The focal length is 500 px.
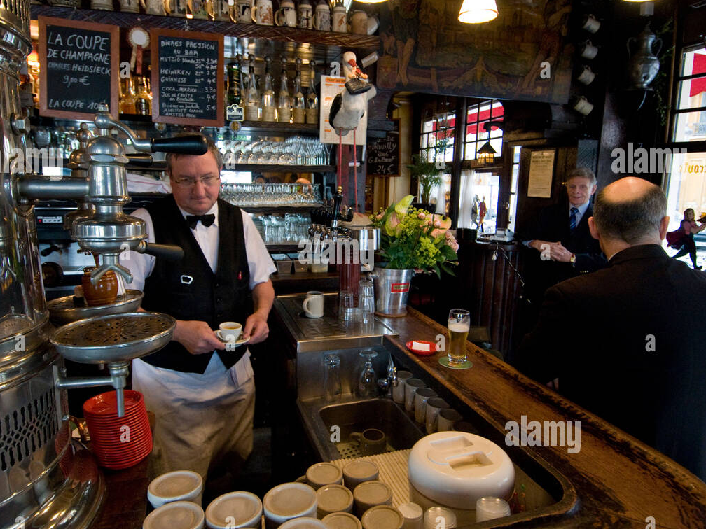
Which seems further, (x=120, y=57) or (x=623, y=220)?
(x=120, y=57)

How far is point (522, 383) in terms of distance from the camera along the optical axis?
1.65 metres

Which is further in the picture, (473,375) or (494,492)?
(473,375)

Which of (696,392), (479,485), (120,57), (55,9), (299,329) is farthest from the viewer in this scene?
(120,57)

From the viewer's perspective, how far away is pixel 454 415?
5.43 feet

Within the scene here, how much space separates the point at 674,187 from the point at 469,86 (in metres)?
2.15

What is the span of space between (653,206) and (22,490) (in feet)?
6.64

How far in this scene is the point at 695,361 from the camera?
1.65 metres

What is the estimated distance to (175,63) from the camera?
3557 mm

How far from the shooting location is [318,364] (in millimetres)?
2116

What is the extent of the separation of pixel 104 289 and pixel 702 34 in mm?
5267

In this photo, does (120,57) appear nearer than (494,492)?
No

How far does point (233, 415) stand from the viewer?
2.39m

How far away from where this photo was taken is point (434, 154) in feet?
32.6

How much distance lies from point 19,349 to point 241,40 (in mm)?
3452

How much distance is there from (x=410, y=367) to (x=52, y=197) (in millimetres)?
1411

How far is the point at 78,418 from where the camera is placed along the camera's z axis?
141 cm

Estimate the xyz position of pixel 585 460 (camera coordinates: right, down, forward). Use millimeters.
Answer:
(560, 476, 1200)

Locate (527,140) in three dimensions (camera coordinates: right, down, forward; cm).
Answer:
(190, -134, 556)

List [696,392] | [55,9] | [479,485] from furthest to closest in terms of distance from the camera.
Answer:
[55,9]
[696,392]
[479,485]

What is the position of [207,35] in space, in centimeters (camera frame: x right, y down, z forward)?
(-105, -164, 360)

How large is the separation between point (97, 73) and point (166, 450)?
8.39ft

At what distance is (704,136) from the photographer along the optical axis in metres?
4.46
